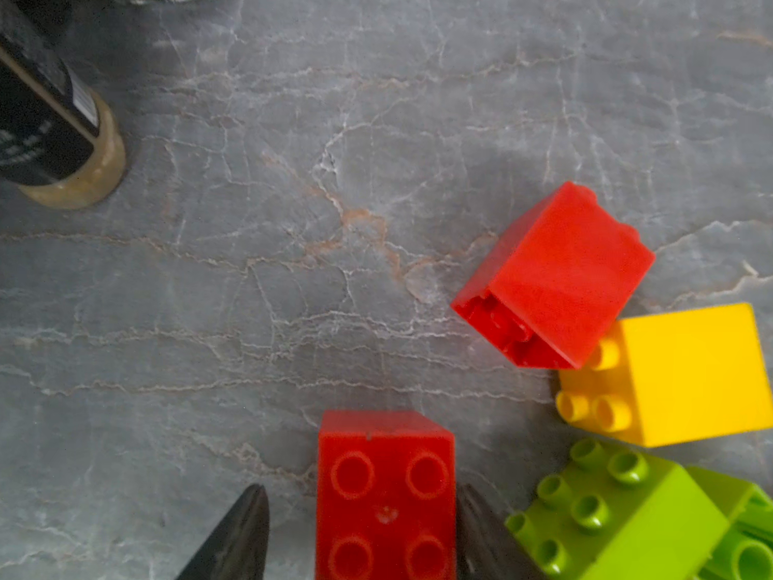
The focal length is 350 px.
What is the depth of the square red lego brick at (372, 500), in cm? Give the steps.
Physical span ≈ 3.0 cm
Edge pixels: (317, 500), (455, 501)
Span in pixels = √((455 − 317)² + (501 − 500)²) = 138 px
Distance = focal length × physical span ÷ span in pixels = 350 × 3.0 ÷ 138 = 7.6 cm
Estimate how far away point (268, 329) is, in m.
0.119
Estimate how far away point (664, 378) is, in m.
0.091
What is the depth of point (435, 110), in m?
0.131
